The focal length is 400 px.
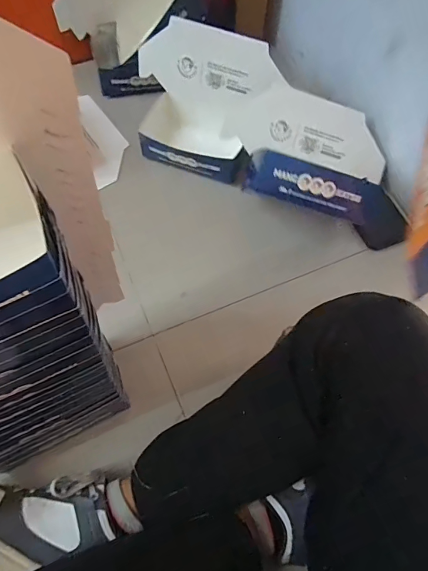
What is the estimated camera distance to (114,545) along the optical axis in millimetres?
423

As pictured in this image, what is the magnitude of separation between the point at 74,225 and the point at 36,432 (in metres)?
0.24

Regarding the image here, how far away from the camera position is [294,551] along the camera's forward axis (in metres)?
0.43

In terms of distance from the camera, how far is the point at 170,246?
2.182 feet

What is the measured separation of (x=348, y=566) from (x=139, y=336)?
1.233ft

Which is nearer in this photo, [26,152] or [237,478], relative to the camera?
[26,152]

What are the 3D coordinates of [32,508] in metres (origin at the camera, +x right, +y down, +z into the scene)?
(-0.195, 0.239, 0.430)

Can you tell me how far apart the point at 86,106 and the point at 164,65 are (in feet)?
0.61

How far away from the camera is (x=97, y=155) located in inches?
29.51

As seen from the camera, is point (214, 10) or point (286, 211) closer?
point (286, 211)

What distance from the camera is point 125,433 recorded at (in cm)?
53.0

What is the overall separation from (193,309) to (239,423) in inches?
8.03

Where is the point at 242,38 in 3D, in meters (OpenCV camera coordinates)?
(0.045, -0.393, 0.638)

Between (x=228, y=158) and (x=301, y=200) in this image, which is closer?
(x=301, y=200)

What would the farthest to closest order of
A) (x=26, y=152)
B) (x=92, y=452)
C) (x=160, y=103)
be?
(x=160, y=103) > (x=92, y=452) > (x=26, y=152)

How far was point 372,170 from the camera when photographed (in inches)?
27.48

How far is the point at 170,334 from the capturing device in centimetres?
60.0

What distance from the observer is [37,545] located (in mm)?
420

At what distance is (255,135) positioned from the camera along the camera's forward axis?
2.267ft

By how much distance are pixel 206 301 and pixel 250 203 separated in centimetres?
18.2

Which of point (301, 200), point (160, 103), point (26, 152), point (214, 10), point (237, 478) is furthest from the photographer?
point (214, 10)

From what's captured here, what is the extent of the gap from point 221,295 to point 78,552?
36.4 centimetres

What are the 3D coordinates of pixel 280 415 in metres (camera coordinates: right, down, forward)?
(0.075, 0.145, 0.449)
